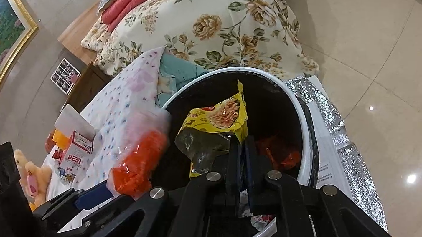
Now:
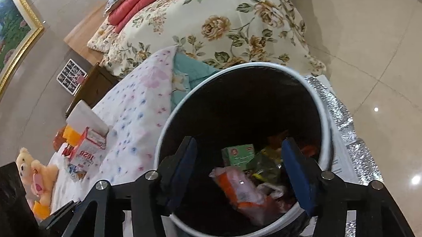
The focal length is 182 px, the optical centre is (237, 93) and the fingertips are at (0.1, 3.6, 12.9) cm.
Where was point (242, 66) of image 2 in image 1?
[224, 70]
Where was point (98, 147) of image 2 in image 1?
[85, 151]
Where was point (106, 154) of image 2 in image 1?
[93, 159]
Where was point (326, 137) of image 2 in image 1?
[306, 143]
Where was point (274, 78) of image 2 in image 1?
[256, 84]
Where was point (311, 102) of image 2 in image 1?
[292, 109]
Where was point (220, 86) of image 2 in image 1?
[204, 90]
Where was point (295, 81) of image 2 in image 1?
[277, 87]
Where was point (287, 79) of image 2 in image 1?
[269, 85]
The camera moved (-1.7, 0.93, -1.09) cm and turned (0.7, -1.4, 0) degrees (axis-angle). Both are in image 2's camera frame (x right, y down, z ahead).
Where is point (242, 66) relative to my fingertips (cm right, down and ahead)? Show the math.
Match in image 1: (224, 70)
Lens distortion: small
With the camera's turn undone = (224, 70) rotated by (-0.7, 1.4, 0) degrees = (228, 72)
Parallax in x = 228 - 242 = -14 px
Pixels from centre = 228 - 237 = -9 px
Depth = (focal length × move right - pixels from centre × move ahead) / parallax = (182 × (-1.7) - (-9) × (-1.09)) / (-14) = (-309.4 - 9.81) / (-14) = -319.21 / (-14) = 22.8 cm
Right of the camera = (x - centre x) × depth / focal length = (242 - 237) × 22.8 / 182 = 0.6 cm
Down from the camera = (y - centre y) × depth / focal length = (66 - 93) × 22.8 / 182 = -3.4 cm
Offset = (right, down, depth) - fingertips = (0.6, -3.4, 22.8) - (0.1, 3.6, 12.9) = (0.5, -7.0, 9.9) cm
Is that point where the fingertips would close? no
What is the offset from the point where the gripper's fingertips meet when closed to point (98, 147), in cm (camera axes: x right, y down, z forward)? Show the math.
Match in image 1: (85, 151)
Lens distortion: too large to triangulate
Depth ≈ 23.5 cm
Right of the camera ≈ -23.8 cm
Down from the camera ≈ 9.3 cm
Offset = (right, down, depth) - fingertips = (-23.8, 9.3, 23.5) - (0.1, 3.6, 12.9) = (-23.9, 5.7, 10.6) cm
Is that point where the fingertips would close? no
